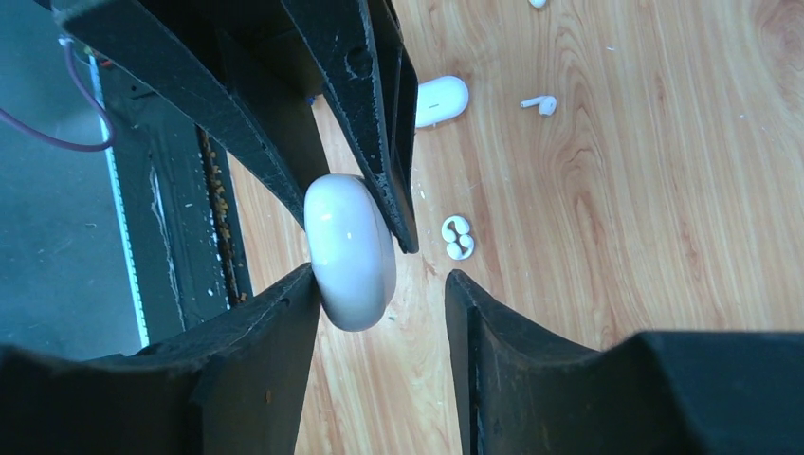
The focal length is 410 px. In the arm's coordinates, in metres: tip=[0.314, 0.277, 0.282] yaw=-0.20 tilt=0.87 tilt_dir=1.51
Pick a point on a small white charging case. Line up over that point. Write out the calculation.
Small white charging case: at (442, 101)
Spot straight below the gripper: (381, 274)
Gap right in the image ≈ 0.006 m
Gap up in the image ≈ 0.131 m
Image right, in the arm's axes = (cos(yaw), sin(yaw)) = (cos(-0.20), sin(-0.20)) = (0.980, -0.199)
Image up, in the arm's axes = (-sin(yaw), cos(yaw)) = (0.199, 0.980)
Move = gap right * image right + gap up * image up = 0.006 * (0.980, -0.199) + 0.131 * (0.199, 0.980) = (0.032, 0.127) m
Target = tip + move = (0.314, 0.277) + (0.032, 0.127) = (0.346, 0.404) m
Length of the move = sqrt(0.032^2 + 0.127^2) = 0.131 m
Already lined up (within 0.02 m)? 0.131 >= 0.02, so no
